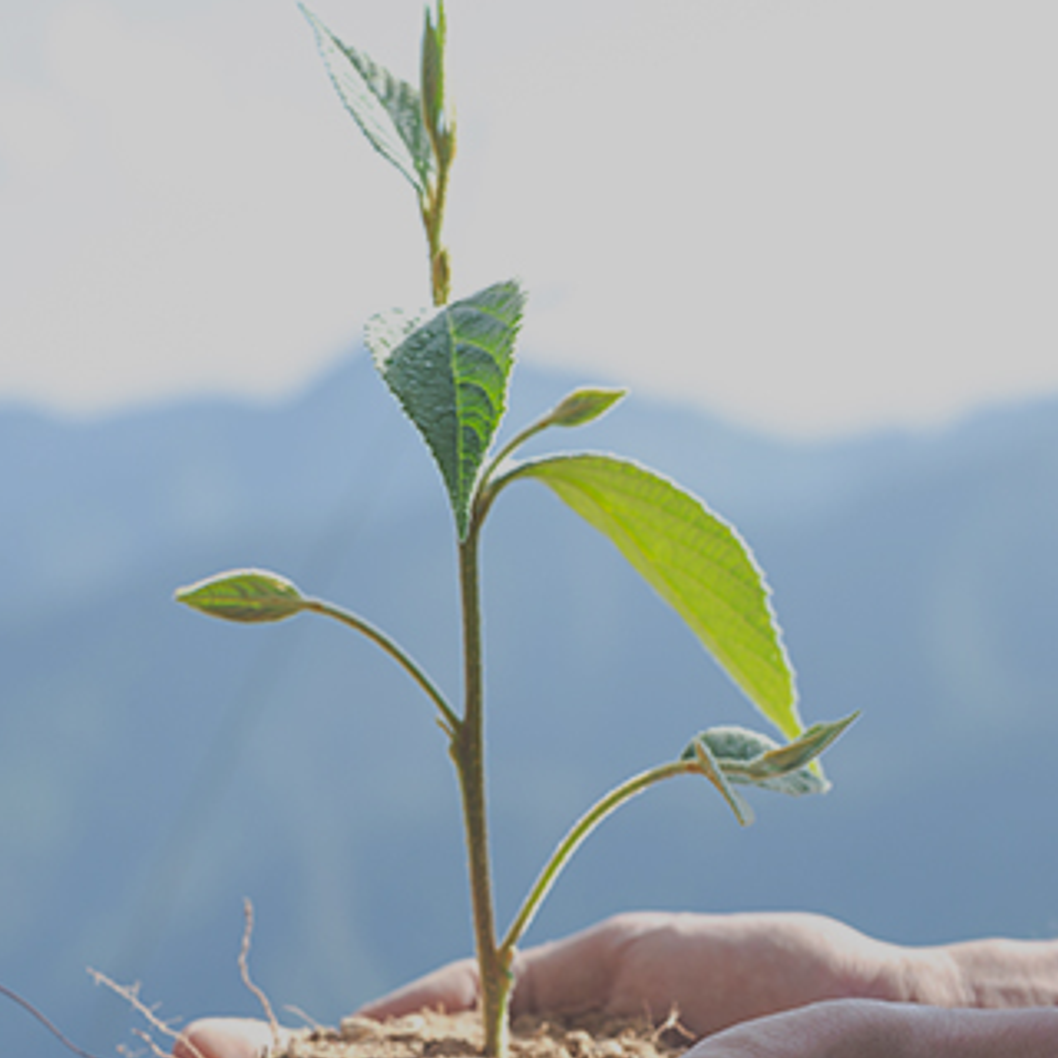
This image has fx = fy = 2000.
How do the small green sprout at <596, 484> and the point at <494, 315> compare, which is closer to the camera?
The point at <494, 315> is the nearer one.
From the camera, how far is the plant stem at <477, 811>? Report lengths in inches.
14.3 inches, roughly.
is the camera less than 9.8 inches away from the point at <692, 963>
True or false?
false
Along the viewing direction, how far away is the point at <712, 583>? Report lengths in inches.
Its depth is about 14.4 inches.
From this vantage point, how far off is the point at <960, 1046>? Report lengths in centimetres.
Roughly 33.3 centimetres from the viewpoint.
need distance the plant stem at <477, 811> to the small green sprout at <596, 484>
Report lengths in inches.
About 2.5 inches apart.
